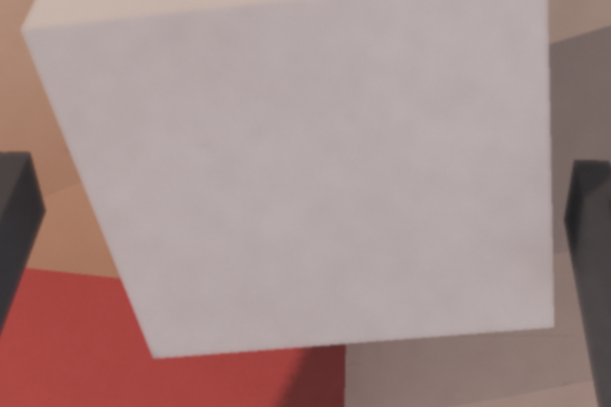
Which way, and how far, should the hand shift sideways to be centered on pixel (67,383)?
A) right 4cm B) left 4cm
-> B)
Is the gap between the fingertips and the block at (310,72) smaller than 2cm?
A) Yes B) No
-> B)
